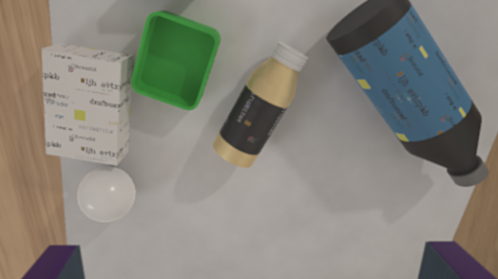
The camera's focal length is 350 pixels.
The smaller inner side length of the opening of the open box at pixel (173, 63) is 2 inches.
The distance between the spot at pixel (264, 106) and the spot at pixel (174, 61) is 4 inches.
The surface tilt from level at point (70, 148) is 0 deg.
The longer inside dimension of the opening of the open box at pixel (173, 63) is 3 inches.
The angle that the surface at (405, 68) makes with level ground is 4 deg.
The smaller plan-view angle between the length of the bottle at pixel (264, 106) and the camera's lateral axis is 61 deg.
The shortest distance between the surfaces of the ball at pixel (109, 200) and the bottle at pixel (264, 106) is 4 inches.
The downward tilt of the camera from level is 68 deg.
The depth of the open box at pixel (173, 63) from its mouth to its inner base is 1 inch.
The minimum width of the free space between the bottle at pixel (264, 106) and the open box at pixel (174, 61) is 1 inch.
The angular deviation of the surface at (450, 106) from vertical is 73 deg.
